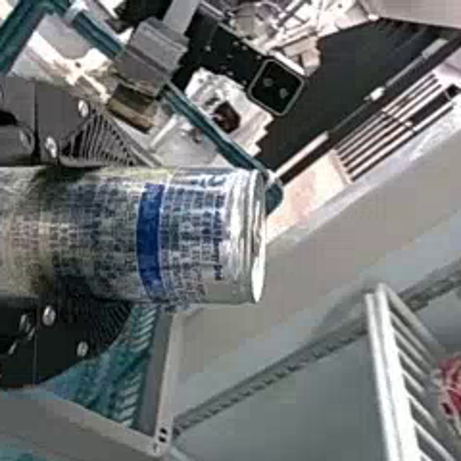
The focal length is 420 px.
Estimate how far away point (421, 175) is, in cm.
26.7
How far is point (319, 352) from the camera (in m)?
0.340
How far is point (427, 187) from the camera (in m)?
0.269
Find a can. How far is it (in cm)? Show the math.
Position in the image: (123, 235)
Endpoints: (91, 297), (93, 170)
Span in the image = sqrt((93 - 91)**2 + (297 - 170)**2) = 127 px
Real span ~ 4.6 cm
Distance from the camera = focal length * real span / span in the image = 420 * 4.6 / 127 = 15.2 cm
